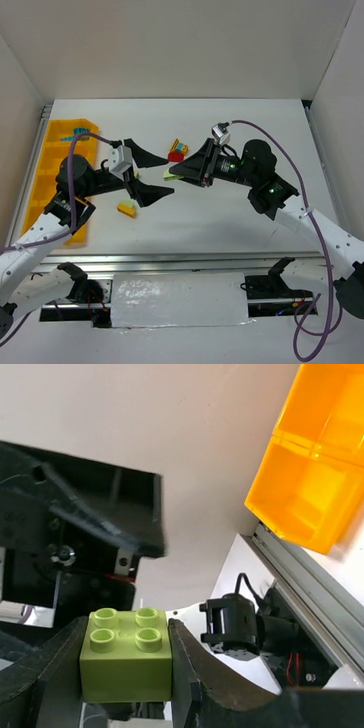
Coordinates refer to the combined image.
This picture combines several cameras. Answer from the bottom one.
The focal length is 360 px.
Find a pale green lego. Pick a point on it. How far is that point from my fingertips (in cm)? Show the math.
Where the fingertips would meet: at (128, 626), depth ~ 14.9 cm
Pale green lego: at (126, 654), depth ~ 12.0 cm
Forward = object depth - fingertip depth = 12.0 - 14.9 = -2.9 cm
Right of the fingertips ~ 0.0 cm
Down from the fingertips ~ 0.6 cm
Straight-line distance = sqrt(forward**2 + right**2 + down**2) = sqrt((-2.9)**2 + 0.0**2 + 0.6**2) = 3.0 cm
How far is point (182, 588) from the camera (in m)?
0.856
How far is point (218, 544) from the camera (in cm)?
80.5
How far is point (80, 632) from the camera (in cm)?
12.4
